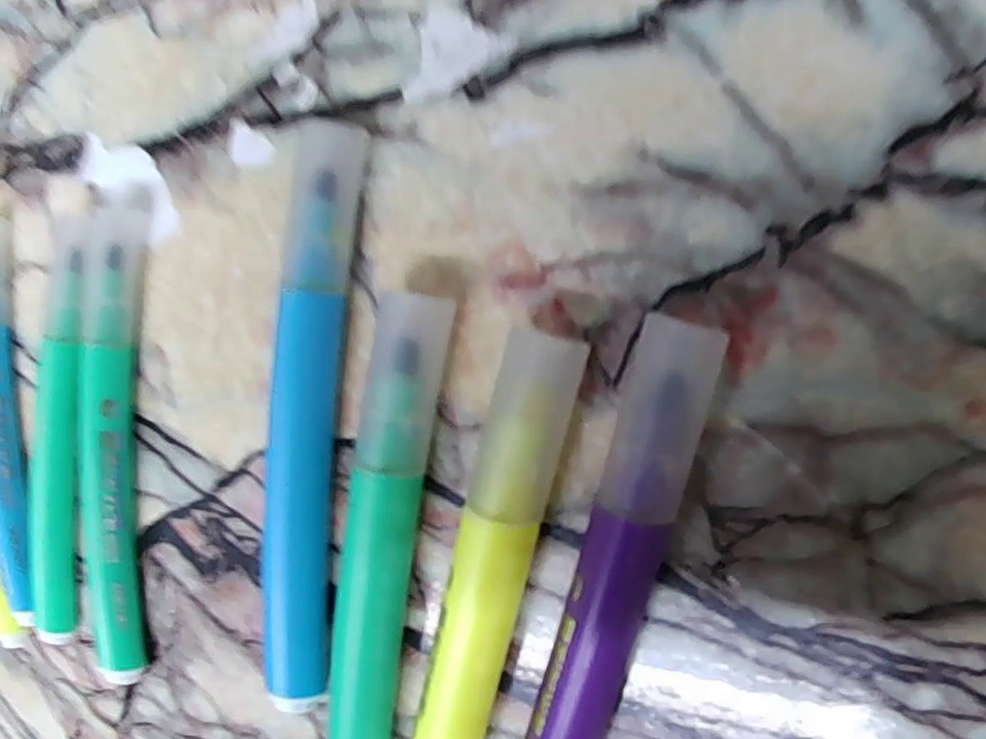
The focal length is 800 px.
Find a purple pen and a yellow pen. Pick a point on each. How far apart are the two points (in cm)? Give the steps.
Purple pen: pixel (589, 600), depth ≈ 14.1 cm
Yellow pen: pixel (482, 576), depth ≈ 14.7 cm
Difference across the image ≈ 2.1 cm
Depth difference = 14.7 - 14.1 = 0.6 cm
Total distance = √(difference across the image² + depth difference²) = √(2.1² + 0.6²) = 2.2 cm
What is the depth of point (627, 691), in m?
0.152
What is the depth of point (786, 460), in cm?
14.3
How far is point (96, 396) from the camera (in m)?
0.173
